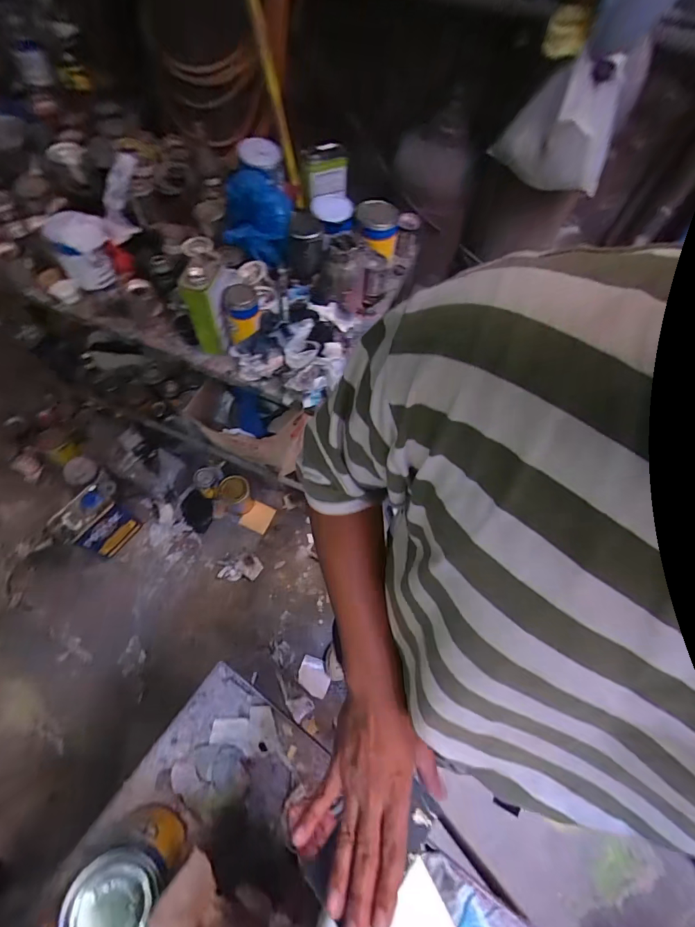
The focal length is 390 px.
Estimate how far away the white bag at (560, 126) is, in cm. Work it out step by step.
Opposite edges: (648, 36), (579, 192)
Real size ≈ 37.4 cm
Apparent size = √((648 - 579)² + (192 - 36)²) = 171 px
Depth = focal length · real size / apparent size = 390 · 37.4 / 171 = 85.3 cm
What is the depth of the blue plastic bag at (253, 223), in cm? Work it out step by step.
Opposite edges: (258, 169), (258, 260)
Real size ≈ 21.4 cm
Apparent size = 260 - 169 = 91 px
Depth = focal length · real size / apparent size = 390 · 21.4 / 91 = 91.7 cm
